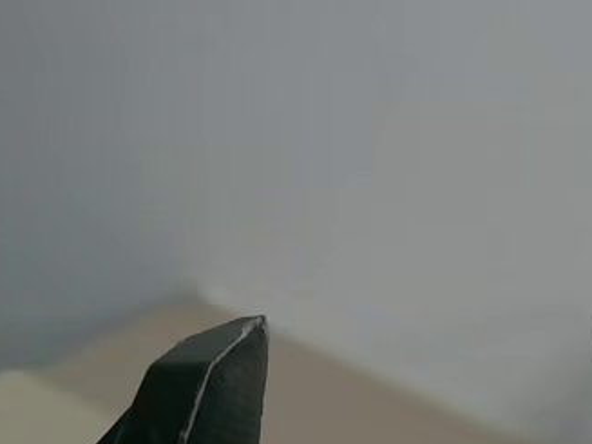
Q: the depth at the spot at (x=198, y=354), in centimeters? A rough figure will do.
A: ~8 cm
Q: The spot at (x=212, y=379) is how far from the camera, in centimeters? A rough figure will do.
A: ~8 cm
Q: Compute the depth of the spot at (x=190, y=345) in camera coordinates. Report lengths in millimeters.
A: ~87 mm
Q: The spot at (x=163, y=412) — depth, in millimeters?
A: ~70 mm
